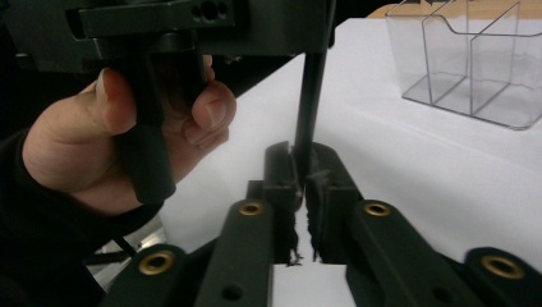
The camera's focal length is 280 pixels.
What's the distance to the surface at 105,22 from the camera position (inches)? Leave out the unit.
3.2

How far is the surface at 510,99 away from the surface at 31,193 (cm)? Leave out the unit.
34.3

